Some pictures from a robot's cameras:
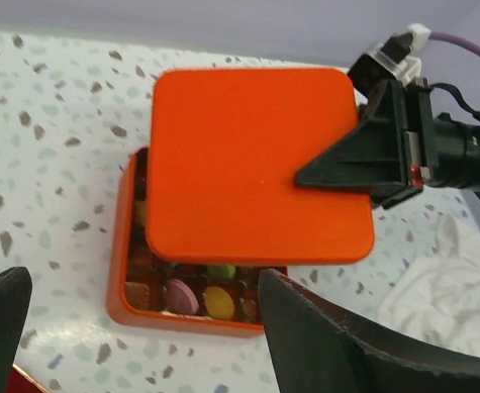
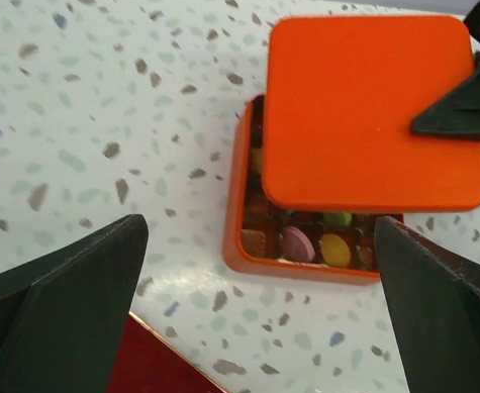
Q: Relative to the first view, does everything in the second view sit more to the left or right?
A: right
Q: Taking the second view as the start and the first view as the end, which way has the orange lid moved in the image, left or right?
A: left
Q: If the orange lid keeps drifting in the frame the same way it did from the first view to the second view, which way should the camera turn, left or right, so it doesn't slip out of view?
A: right
